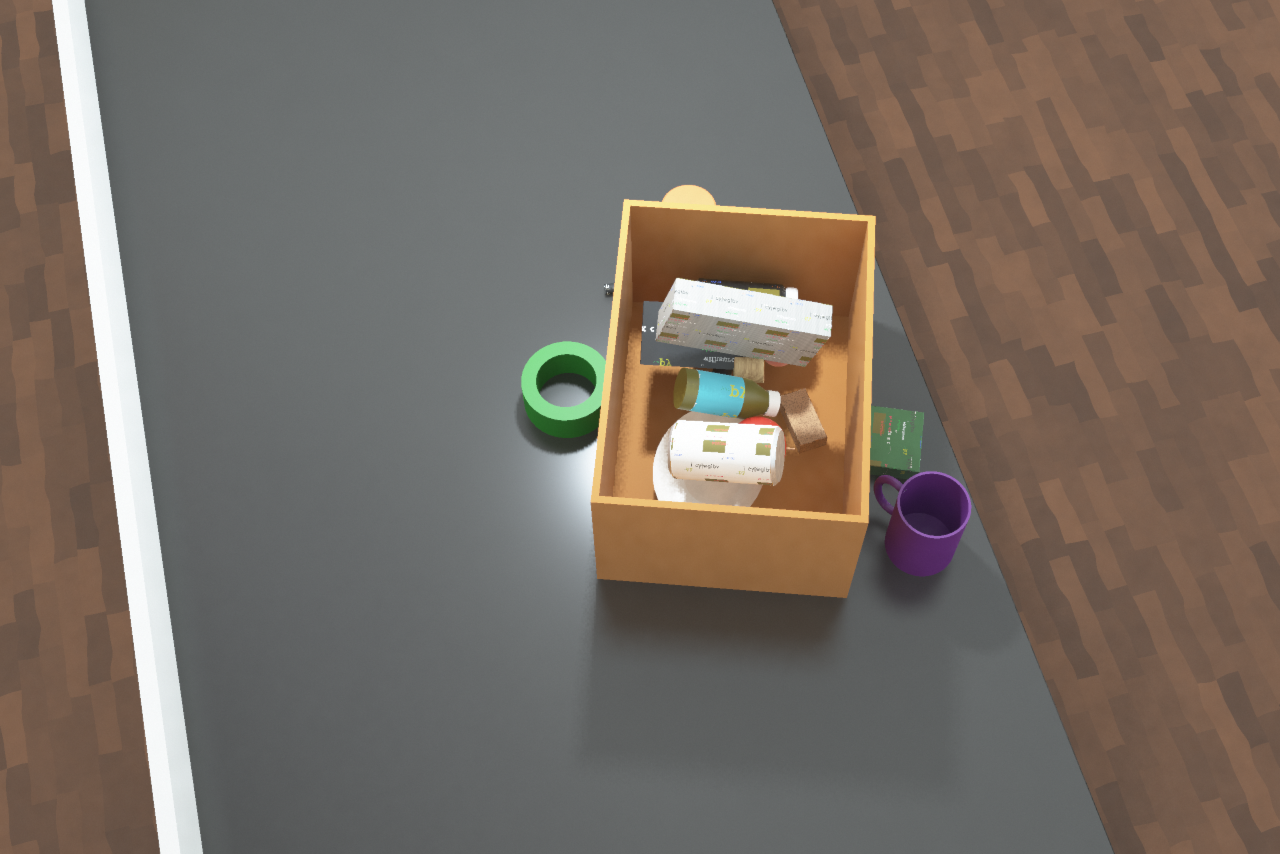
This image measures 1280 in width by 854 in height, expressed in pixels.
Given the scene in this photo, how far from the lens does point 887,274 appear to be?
9.558 feet

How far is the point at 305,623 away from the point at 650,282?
608 mm

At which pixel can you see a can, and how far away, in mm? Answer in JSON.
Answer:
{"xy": [726, 452], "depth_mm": 1754}

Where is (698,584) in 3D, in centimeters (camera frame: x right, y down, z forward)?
(7.0, 18.9, 191.0)

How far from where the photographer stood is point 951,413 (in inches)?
109.45

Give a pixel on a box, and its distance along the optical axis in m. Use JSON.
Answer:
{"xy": [802, 421], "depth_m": 1.988}

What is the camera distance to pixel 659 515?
174.1 centimetres

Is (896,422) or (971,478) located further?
(971,478)

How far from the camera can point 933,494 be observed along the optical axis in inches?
74.88

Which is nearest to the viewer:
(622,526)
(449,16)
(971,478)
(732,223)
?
(622,526)

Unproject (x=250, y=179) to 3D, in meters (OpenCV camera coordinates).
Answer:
(-0.537, -0.341, 2.198)

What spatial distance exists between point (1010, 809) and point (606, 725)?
18.29 inches

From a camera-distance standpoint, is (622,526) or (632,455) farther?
(632,455)

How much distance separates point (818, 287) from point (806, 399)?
0.146 metres

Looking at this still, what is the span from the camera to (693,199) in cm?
204.9

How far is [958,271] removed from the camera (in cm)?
291.5

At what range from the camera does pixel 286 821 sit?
1.790 meters

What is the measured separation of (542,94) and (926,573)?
880 mm

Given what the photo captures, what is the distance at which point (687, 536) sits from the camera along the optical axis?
1785 millimetres
